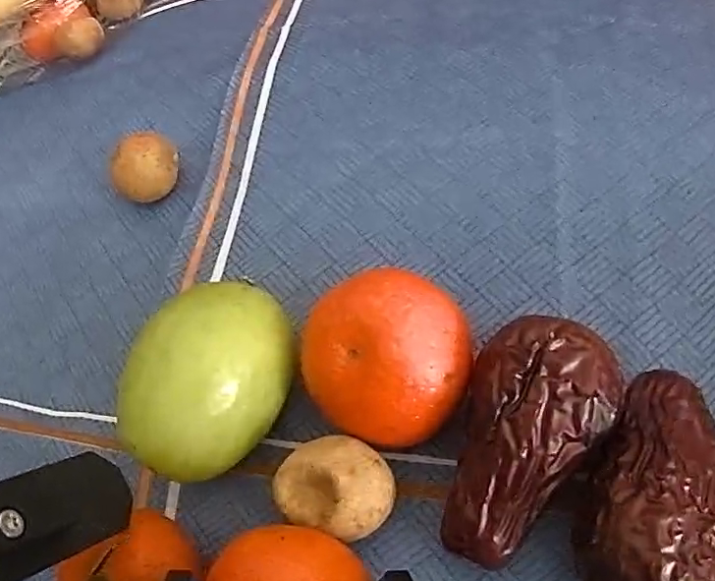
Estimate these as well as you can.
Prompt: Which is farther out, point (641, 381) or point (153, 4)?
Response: Point (153, 4).

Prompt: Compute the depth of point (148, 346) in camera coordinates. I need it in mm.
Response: About 134 millimetres.

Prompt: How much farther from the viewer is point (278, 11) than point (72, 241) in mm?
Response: About 42 millimetres.

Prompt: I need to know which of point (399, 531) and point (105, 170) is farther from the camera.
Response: Point (105, 170).

